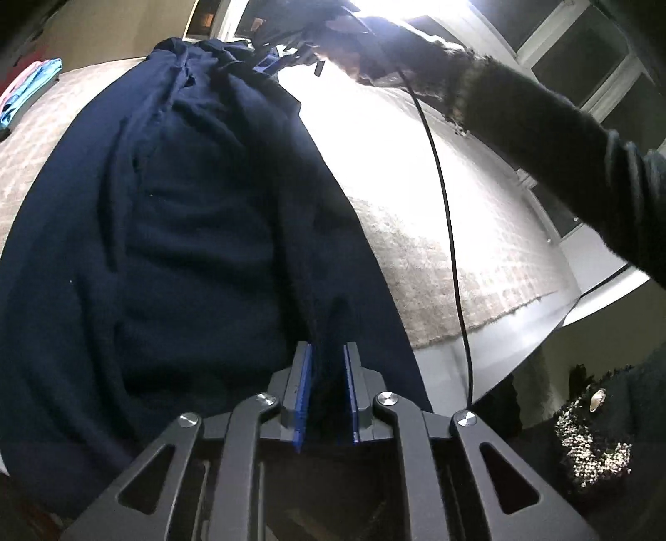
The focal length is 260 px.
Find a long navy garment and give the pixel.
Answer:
(200, 250)

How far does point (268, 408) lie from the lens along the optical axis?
0.239ft
